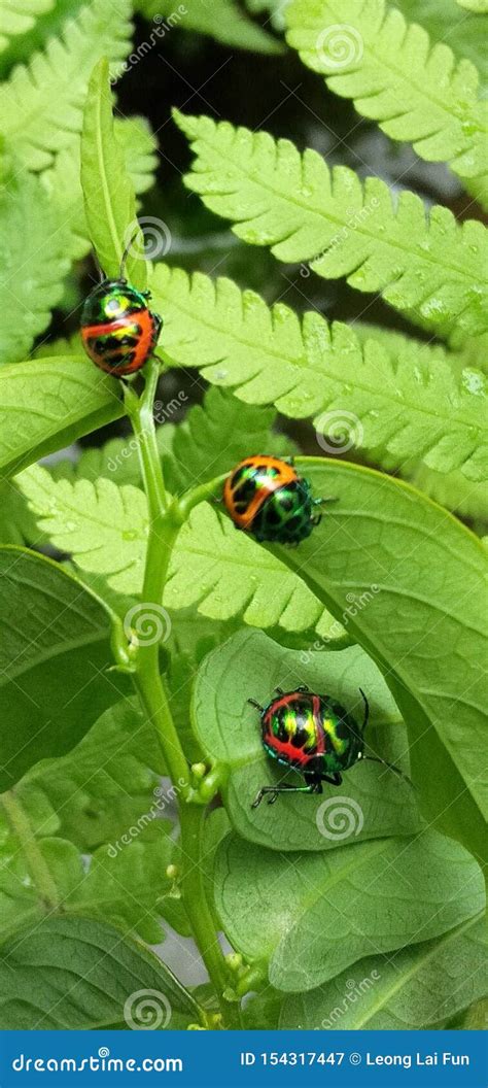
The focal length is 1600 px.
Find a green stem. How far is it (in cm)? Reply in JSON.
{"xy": [158, 691], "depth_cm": 19.0}
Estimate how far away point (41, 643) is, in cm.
19.5
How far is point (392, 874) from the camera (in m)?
0.200
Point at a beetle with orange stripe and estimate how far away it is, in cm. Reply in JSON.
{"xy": [118, 326], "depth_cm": 19.3}
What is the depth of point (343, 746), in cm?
19.6
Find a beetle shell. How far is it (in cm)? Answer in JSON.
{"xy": [311, 734], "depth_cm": 19.4}
